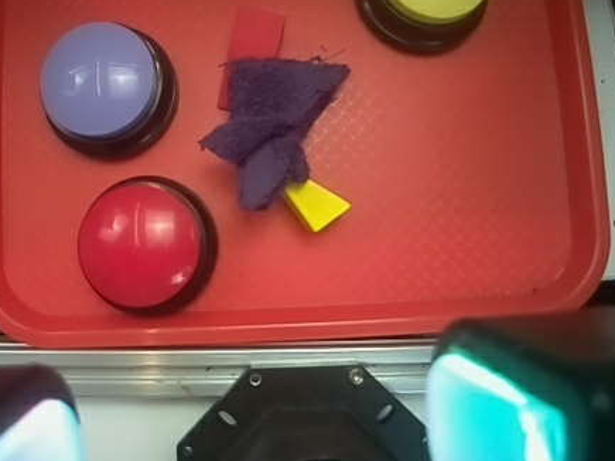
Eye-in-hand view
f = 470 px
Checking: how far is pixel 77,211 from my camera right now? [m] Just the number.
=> 0.284
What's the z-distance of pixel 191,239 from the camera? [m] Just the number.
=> 0.265
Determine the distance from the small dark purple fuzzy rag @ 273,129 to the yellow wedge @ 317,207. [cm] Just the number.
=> 5.1
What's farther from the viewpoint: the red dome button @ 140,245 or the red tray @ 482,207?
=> red tray
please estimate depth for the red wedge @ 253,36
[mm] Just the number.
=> 284
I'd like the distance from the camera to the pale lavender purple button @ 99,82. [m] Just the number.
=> 0.261
